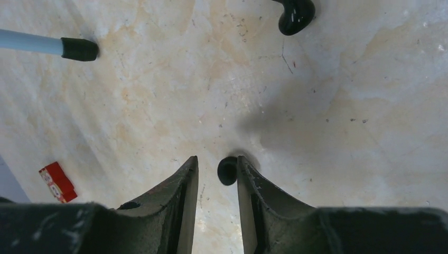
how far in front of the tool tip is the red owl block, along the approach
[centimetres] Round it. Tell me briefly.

9 cm or so.

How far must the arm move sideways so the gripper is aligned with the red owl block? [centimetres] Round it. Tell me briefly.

Approximately 27 cm left.

